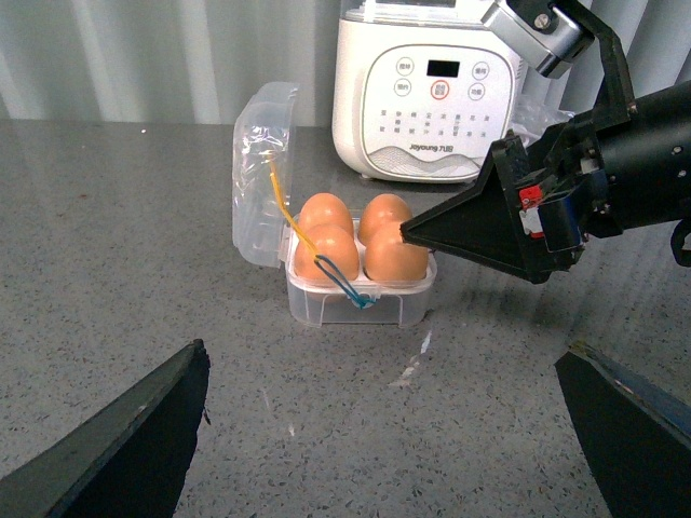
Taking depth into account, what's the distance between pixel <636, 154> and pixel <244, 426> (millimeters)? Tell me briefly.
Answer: 220mm
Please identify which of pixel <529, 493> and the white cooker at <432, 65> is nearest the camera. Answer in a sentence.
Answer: Pixel <529, 493> is closer.
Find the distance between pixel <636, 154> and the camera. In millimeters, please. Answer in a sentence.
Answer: It's roughly 176mm from the lens.
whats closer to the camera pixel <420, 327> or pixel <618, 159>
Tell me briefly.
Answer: Should be pixel <618, 159>.
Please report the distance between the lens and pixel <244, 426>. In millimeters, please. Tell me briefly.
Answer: Looks like 222mm.
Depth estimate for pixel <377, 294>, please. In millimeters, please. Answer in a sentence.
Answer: It's 272mm away.
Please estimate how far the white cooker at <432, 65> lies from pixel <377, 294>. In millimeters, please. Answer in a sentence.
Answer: My estimate is 263mm.
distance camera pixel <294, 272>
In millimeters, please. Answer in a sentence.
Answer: I'd say 278mm.
